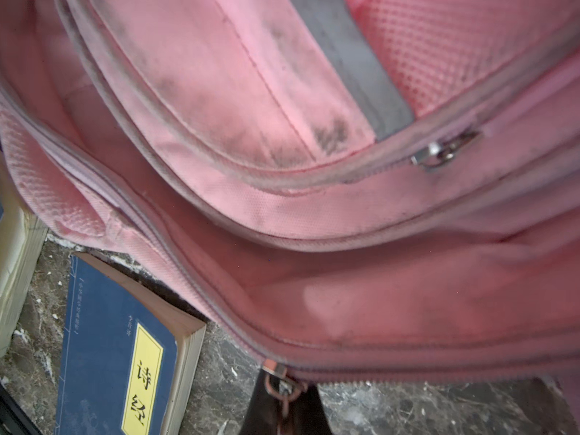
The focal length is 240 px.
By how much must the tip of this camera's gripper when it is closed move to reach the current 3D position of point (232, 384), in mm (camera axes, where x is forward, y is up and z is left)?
(71, -54, 36)

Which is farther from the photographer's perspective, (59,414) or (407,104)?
(59,414)

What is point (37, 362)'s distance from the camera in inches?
9.43

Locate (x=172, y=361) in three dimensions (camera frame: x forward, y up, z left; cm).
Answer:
(15.9, -9.1, 8.0)

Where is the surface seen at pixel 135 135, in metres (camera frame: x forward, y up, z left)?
(0.100, 0.032, 0.064)

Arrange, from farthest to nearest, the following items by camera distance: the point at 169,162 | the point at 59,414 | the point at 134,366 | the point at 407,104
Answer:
the point at 59,414 → the point at 134,366 → the point at 169,162 → the point at 407,104

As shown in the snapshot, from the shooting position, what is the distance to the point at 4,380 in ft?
0.86

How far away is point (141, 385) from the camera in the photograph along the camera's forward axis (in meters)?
0.17

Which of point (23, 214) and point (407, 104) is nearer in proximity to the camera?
point (407, 104)

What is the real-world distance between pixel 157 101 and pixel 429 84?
8.7 centimetres

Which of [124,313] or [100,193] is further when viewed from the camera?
[124,313]

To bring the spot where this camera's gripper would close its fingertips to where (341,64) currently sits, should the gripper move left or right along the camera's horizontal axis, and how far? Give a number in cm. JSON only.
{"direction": "right", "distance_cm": 1.7}

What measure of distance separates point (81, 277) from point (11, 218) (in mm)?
73

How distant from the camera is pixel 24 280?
0.733 feet

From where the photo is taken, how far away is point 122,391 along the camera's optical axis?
0.18 metres

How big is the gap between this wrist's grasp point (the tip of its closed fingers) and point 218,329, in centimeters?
8.6

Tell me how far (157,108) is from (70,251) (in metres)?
0.20

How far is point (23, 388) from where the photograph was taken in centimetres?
25.2

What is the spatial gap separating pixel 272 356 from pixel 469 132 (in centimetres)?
7.8

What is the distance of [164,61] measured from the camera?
0.280 ft

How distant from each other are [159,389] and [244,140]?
0.18 metres

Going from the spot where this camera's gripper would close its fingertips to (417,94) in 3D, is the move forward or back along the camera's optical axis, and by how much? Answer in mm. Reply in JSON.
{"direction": "back", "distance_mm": 33}

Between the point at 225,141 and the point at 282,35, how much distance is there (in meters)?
0.03

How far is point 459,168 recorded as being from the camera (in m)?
0.07

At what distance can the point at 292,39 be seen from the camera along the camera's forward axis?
0.07 m

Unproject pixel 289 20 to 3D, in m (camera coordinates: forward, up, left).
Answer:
(0.066, 0.048, 0.000)

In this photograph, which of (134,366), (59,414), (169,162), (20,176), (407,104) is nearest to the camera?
(407,104)
